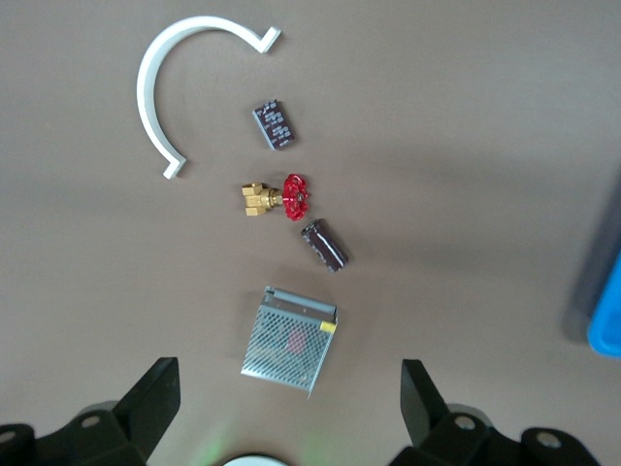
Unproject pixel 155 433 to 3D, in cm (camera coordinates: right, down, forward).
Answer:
(-5.4, 6.7, 12.7)

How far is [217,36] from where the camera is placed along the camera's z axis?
1.297ft

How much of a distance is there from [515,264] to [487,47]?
0.257 metres

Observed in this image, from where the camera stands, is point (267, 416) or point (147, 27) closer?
point (147, 27)

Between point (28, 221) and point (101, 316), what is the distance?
0.153m

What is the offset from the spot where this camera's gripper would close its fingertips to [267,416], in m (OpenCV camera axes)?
(-0.060, 0.211, 0.408)

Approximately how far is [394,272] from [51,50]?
46.7 cm

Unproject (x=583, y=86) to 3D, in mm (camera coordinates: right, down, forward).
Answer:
(287, -160, 397)

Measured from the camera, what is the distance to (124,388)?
56.5cm

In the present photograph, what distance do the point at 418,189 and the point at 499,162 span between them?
9.5 cm

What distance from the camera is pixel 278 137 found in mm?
402

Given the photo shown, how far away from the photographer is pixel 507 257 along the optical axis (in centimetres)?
46.7

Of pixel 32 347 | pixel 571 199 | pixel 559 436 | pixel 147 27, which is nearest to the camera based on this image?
pixel 559 436

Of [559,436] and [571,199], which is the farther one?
[571,199]

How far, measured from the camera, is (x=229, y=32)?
39.4 centimetres

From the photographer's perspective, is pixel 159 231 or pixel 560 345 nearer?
pixel 159 231

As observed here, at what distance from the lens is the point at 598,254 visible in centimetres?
46.1

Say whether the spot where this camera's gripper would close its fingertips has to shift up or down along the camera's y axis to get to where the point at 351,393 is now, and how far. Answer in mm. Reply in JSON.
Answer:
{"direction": "down", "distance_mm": 167}

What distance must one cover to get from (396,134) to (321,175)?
0.096 meters

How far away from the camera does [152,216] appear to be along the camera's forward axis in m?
0.469

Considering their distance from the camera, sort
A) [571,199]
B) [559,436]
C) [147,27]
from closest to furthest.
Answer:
[559,436] < [147,27] < [571,199]

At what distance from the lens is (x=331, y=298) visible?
498mm

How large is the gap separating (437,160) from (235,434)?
1.648 ft

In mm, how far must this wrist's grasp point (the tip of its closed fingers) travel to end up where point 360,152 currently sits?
317

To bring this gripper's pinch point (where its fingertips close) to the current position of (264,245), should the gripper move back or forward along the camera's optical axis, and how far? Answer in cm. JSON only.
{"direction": "forward", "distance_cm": 31.2}

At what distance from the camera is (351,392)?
1.804 feet

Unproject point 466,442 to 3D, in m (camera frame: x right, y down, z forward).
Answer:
(0.039, 0.053, 0.096)
